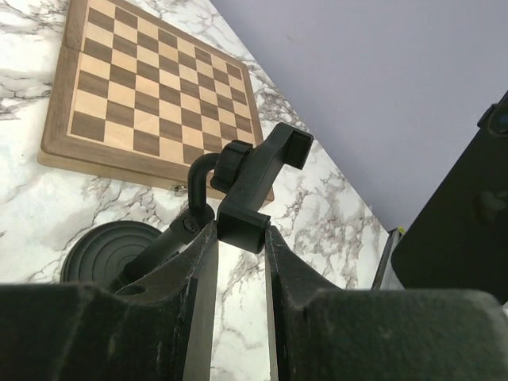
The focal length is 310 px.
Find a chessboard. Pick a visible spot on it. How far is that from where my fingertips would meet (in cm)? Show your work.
Where the fingertips would meet: pixel (242, 233), depth ≈ 14.9 cm
Chessboard: pixel (147, 99), depth ≈ 38.6 cm
Ahead = object depth - fingertip depth = 38.6 - 14.9 = 23.7 cm
Right of the fingertips ≈ -12.9 cm
Down from the fingertips ≈ -13.7 cm
Distance = √(ahead² + right² + down²) = √(23.7² + (-12.9)² + (-13.7)²) = 30.3 cm
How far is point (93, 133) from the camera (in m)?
0.319
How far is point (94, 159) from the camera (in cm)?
30.8
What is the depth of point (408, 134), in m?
0.617
